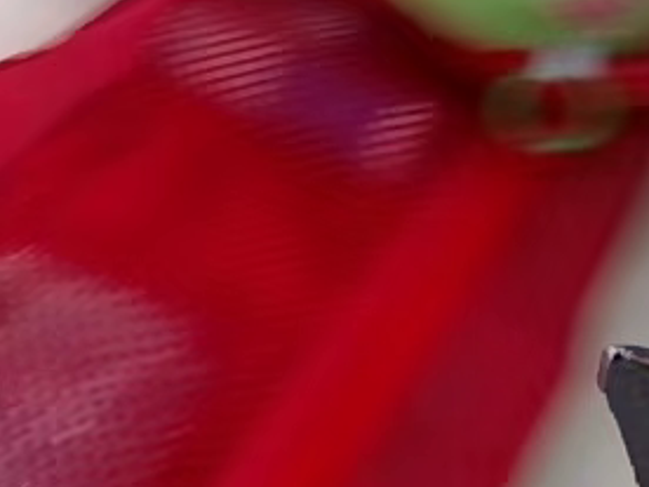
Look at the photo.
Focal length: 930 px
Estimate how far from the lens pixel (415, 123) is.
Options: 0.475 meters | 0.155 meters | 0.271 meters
0.271 meters
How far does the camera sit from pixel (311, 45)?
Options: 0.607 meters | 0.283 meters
0.283 meters
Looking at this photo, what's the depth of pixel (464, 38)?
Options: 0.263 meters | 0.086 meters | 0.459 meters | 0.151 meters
0.263 meters
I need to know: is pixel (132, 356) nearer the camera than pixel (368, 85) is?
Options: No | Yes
Yes
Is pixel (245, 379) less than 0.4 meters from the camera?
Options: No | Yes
Yes
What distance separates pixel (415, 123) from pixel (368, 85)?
0.018 meters.
